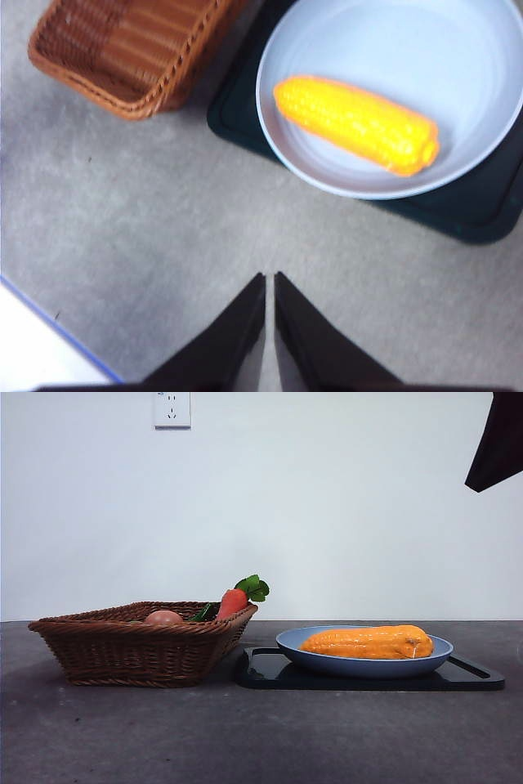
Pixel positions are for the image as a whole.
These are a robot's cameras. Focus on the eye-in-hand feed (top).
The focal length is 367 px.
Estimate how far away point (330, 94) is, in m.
0.27
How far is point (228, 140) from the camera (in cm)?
34.0
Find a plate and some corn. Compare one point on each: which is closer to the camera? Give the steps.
Plate: at (392, 40), depth: about 30.8 cm
Corn: at (356, 124), depth: about 25.9 cm
Depths: 25.9 < 30.8
Closer to the camera: corn
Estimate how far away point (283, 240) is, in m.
0.30
